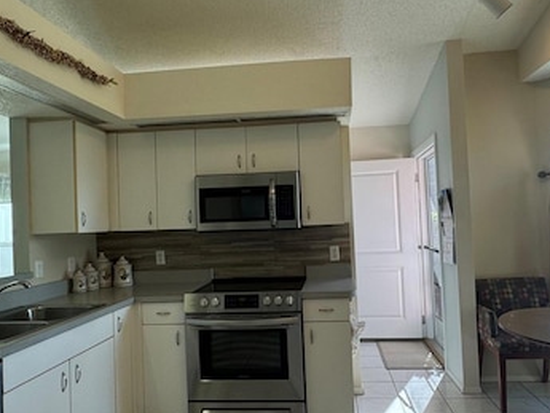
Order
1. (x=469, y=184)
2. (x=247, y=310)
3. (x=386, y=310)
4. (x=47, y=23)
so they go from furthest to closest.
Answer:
1. (x=386, y=310)
2. (x=469, y=184)
3. (x=247, y=310)
4. (x=47, y=23)

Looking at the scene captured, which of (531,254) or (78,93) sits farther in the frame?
(531,254)

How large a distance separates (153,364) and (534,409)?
8.40 ft

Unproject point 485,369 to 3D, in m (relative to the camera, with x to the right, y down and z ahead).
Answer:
(1.68, 1.29, 3.07)

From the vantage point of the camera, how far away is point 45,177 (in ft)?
8.82

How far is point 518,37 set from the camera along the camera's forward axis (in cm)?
305

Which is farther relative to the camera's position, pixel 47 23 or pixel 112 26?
pixel 112 26

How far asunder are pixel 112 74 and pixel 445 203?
2597 mm

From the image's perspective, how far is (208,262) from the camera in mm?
3221

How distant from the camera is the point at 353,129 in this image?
4.90 meters

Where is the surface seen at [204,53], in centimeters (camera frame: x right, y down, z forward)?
(-50, -111, 300)

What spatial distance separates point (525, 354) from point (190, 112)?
2752 mm

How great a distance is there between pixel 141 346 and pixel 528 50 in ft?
11.6

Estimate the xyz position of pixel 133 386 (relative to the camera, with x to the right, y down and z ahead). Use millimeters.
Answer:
(-891, 1148, 2569)

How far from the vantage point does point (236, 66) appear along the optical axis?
2.74 metres

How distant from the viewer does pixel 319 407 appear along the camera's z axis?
2479mm

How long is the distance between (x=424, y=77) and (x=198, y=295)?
2.72m

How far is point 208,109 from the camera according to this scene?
109 inches

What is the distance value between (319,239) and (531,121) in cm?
195

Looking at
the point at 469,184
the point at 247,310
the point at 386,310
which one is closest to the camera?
the point at 247,310

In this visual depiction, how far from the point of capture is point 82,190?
2735mm

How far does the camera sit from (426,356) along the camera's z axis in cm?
377

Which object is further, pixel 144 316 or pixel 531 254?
pixel 531 254
